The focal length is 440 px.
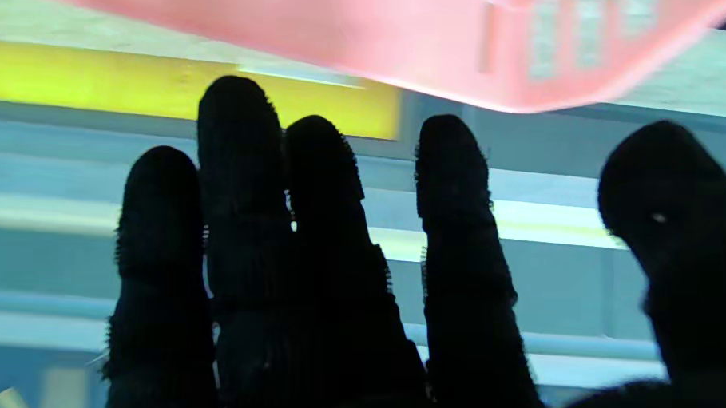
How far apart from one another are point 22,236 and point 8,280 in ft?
0.129

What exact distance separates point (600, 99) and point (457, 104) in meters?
0.272

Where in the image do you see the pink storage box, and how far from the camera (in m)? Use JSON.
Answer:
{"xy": [348, 24], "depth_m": 0.157}

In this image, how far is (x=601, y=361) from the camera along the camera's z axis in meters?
0.417

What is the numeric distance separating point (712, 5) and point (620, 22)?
3.3cm

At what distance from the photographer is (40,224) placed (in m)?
0.395

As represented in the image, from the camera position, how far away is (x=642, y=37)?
16.4cm

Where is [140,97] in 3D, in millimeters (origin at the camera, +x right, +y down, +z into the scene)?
(-215, -103, 414)

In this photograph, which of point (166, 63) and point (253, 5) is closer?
point (253, 5)

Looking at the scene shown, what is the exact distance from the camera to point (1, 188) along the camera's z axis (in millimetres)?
395

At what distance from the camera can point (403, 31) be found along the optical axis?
0.165 m

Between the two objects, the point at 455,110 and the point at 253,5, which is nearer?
the point at 253,5

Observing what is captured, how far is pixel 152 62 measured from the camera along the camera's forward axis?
41.9 centimetres

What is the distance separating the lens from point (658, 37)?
0.519 ft

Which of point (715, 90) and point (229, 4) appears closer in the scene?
point (229, 4)

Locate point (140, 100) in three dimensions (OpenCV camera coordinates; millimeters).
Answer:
(-214, -100, 413)

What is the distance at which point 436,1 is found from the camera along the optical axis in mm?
167

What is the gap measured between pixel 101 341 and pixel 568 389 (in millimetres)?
421
